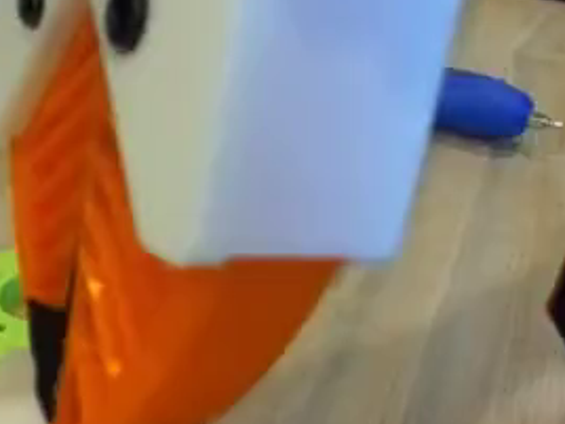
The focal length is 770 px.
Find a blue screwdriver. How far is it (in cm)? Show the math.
Location: (483, 110)
Endpoints: (494, 140), (506, 82)
Apparent size = sqrt((506 - 494)^2 + (140 - 82)^2) = 59 px
Real size: about 4.2 cm
Distance from the camera = focal length * real size / apparent size = 770 * 4.2 / 59 = 54.8 cm
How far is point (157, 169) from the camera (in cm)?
10.3
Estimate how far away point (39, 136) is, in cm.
16.1
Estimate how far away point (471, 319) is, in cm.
42.5
